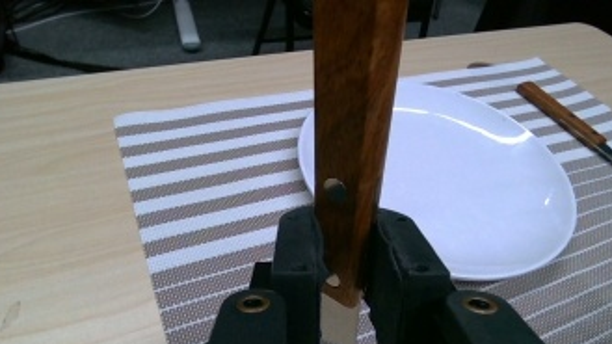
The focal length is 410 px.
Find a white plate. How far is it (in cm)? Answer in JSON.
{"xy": [477, 179], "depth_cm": 30.4}
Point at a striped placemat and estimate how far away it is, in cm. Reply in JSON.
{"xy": [611, 302], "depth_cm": 25.2}
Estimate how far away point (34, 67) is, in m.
1.41
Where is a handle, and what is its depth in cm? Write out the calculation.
Location: (529, 88)
Edge pixels: (521, 84), (599, 144)
Span in pixels = √((599 - 521)² + (144 - 84)²) = 98 px
Actual span ≈ 9.4 cm
Depth = focal length × actual span / span in pixels = 410 × 9.4 / 98 = 39.3 cm
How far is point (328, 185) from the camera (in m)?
0.09
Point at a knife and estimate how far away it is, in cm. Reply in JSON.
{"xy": [358, 25], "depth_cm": 6.5}
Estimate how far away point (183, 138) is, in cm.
30.4
